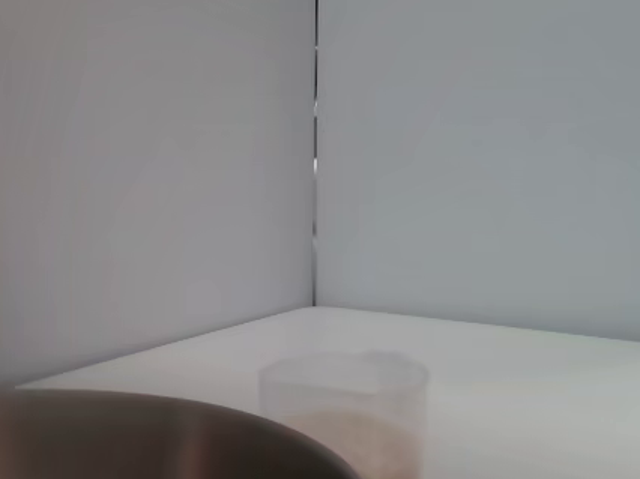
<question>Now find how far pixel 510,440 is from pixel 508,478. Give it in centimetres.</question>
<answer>5.8cm.</answer>
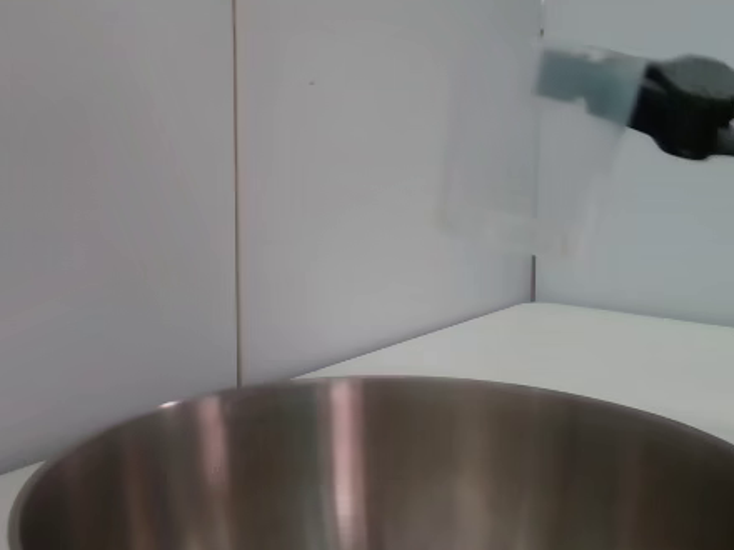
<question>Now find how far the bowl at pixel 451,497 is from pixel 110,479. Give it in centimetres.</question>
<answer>12.6cm.</answer>
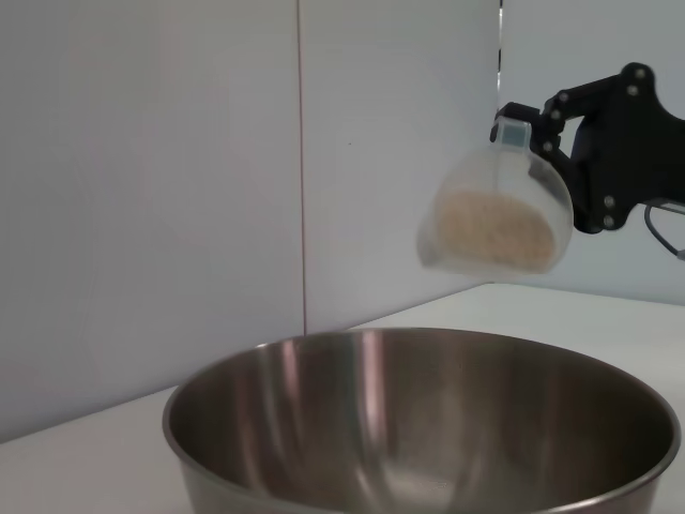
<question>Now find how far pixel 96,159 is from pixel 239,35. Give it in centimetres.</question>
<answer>17.7cm.</answer>
